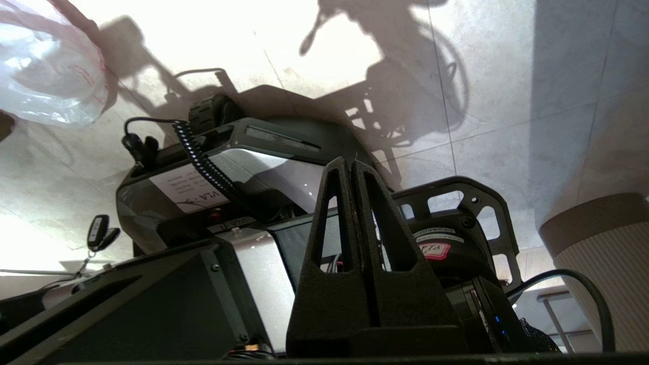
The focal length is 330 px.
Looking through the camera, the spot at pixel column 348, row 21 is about 58 cm away.
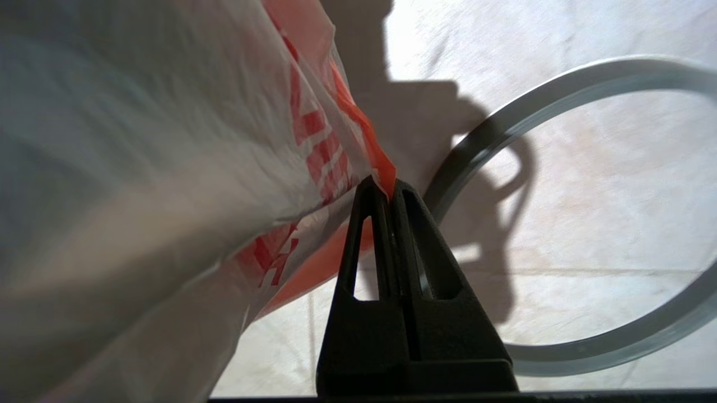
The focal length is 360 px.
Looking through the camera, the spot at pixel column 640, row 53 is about 20 cm away.
